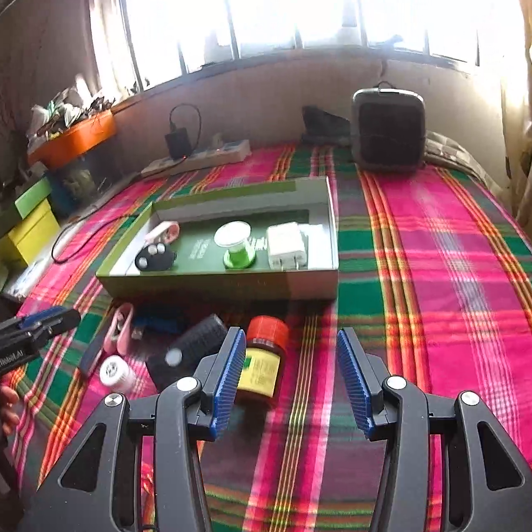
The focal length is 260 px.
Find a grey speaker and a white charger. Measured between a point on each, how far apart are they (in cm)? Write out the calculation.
Grey speaker: at (389, 129), depth ≈ 31.2 cm
White charger: at (286, 246), depth ≈ 22.3 cm
Difference across the image ≈ 23.4 cm
Depth difference = 31.2 - 22.3 = 8.9 cm
Straight-line distance = √(difference across the image² + depth difference²) = √(23.4² + 8.9²) = 25.0 cm
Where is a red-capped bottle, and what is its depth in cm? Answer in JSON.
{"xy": [263, 357], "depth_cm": 14.1}
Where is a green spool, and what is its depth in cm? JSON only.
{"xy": [237, 244], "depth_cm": 21.9}
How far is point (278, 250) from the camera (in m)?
0.220
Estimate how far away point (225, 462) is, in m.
0.120
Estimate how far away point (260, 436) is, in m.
0.132
